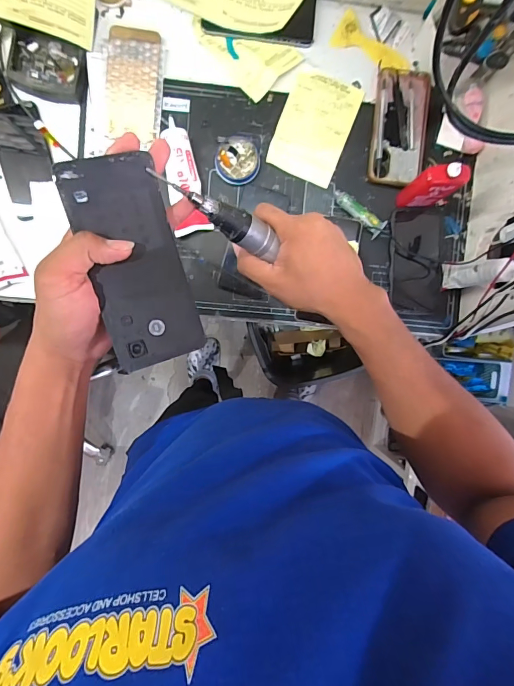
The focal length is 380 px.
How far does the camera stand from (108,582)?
16.7 cm

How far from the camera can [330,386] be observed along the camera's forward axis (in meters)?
1.344

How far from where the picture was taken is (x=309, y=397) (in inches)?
52.60

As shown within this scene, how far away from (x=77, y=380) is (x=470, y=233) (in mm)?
580

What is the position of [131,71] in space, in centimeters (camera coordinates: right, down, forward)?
(-17.4, -37.6, 52.7)

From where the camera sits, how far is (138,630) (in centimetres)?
14.6

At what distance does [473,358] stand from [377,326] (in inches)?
33.68

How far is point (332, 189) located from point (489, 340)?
0.724 m

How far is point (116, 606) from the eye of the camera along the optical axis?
0.508ft

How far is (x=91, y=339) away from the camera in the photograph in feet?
1.006

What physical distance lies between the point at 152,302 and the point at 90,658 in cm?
23.0

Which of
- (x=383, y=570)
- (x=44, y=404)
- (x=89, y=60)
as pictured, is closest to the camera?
(x=383, y=570)

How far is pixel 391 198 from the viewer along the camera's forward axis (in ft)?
1.867

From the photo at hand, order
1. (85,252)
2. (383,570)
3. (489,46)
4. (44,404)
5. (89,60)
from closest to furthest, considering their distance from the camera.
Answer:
(383,570), (85,252), (44,404), (489,46), (89,60)

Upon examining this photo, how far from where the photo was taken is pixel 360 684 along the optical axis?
0.434 ft

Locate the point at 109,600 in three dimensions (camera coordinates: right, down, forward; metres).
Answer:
(-0.063, 0.110, 0.158)

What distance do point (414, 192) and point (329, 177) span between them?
124 mm

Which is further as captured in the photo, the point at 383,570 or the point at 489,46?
the point at 489,46

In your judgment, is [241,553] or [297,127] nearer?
[241,553]

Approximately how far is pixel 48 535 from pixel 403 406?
13.08 inches

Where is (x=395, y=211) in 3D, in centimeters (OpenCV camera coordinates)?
(20.7, -19.6, 56.7)

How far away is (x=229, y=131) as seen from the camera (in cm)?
55.9

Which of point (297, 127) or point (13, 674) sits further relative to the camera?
point (297, 127)
